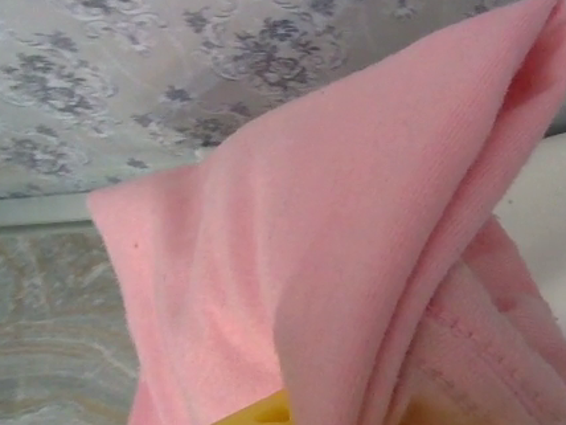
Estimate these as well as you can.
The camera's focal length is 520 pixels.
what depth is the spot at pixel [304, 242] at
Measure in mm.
Around 81 mm
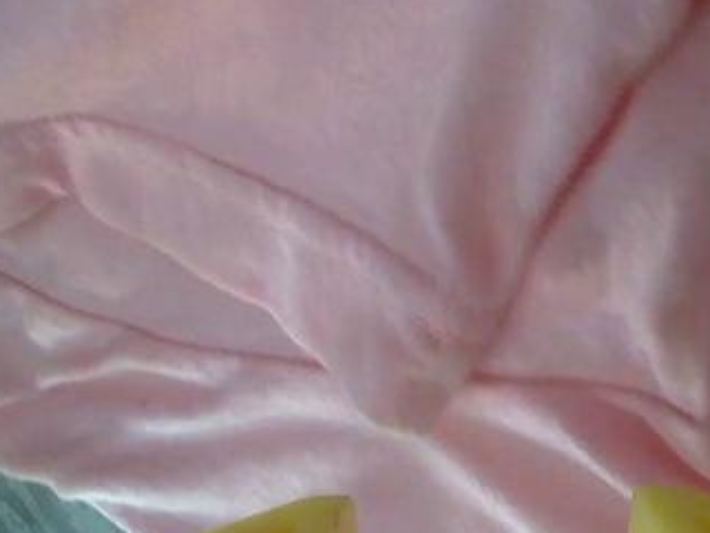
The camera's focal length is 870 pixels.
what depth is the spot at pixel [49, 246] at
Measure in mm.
Around 209 mm
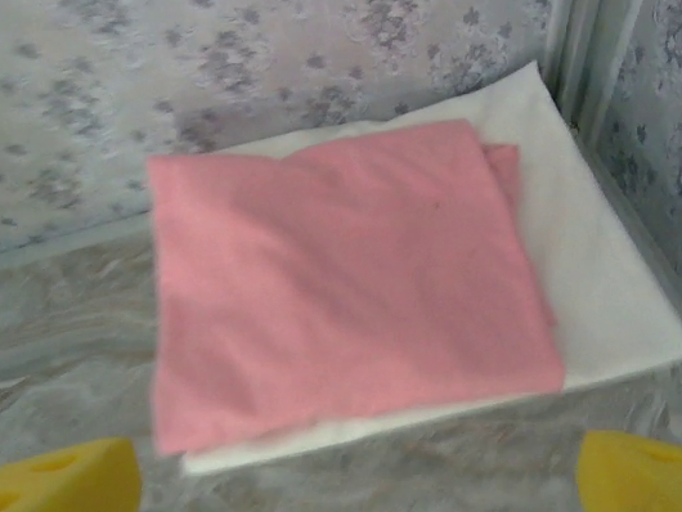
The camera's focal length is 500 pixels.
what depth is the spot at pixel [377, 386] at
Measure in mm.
Around 262 mm
